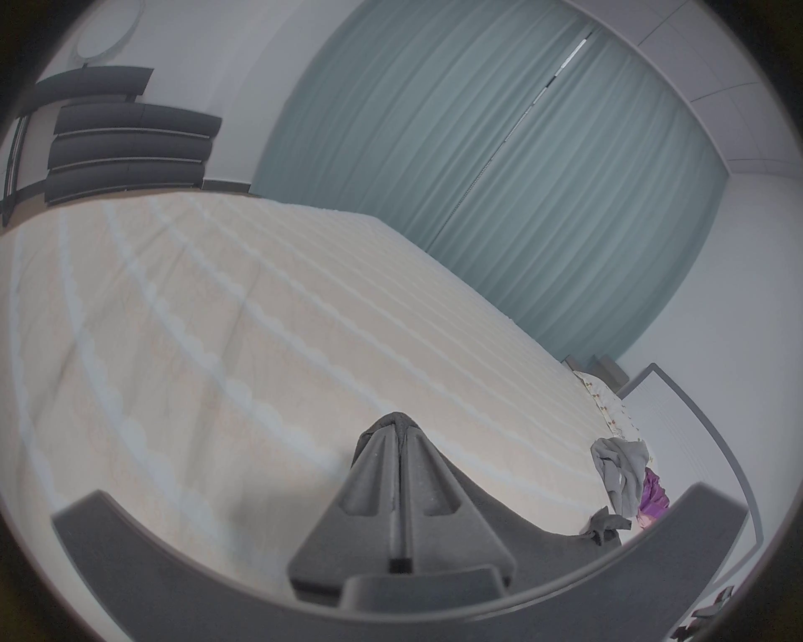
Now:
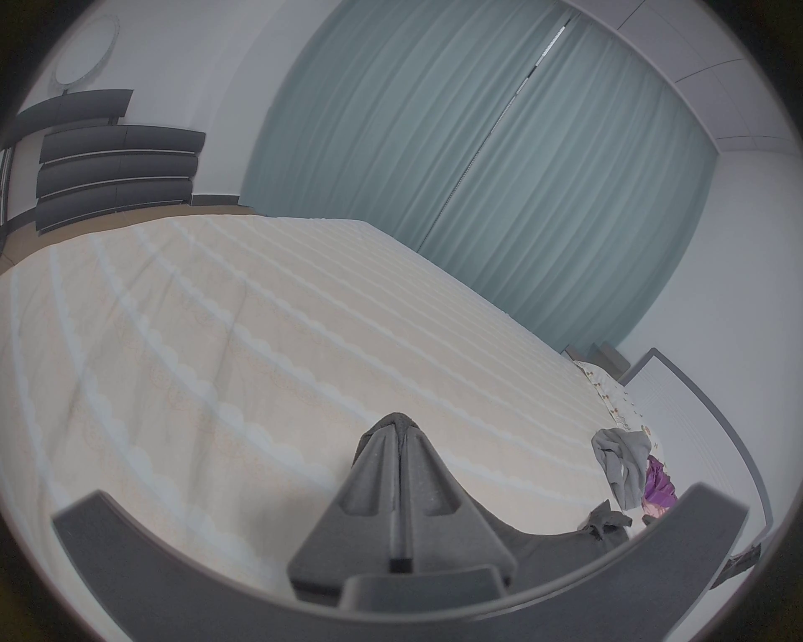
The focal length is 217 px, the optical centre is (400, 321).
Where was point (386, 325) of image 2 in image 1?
[398, 317]
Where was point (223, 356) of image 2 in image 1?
[234, 330]
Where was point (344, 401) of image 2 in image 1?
[357, 386]
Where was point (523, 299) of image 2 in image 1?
[528, 306]
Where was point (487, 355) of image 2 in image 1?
[493, 356]
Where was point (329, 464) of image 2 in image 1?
[341, 450]
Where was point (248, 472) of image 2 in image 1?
[254, 453]
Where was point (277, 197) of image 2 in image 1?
[289, 187]
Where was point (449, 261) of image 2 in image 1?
[456, 264]
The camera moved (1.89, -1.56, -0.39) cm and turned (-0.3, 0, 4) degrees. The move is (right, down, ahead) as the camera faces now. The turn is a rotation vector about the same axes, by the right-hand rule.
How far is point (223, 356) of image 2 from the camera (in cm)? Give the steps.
Same point in image 1: (234, 330)
Lens distortion: too large to triangulate
Depth: about 16.6 cm
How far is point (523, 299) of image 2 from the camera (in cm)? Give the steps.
Same point in image 1: (528, 306)
Lens distortion: too large to triangulate
Depth: about 132.4 cm
